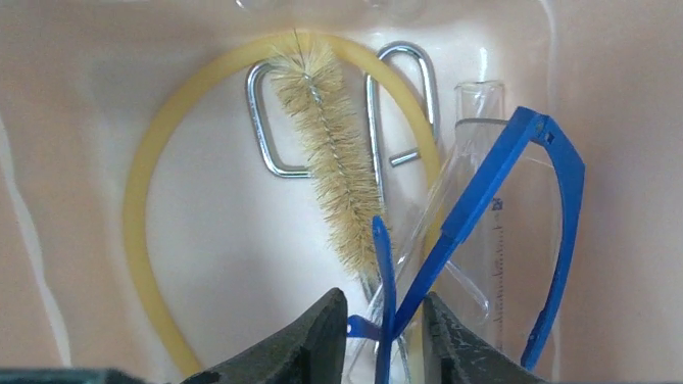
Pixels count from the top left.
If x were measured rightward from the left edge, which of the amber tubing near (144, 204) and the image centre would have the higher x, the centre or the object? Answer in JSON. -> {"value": "the centre"}
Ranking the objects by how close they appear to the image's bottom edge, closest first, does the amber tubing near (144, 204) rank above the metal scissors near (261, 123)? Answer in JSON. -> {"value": "yes"}
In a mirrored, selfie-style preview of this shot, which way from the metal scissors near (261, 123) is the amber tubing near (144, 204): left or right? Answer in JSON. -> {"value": "right"}
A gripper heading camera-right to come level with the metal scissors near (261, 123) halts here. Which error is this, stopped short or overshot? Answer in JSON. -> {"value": "overshot"}
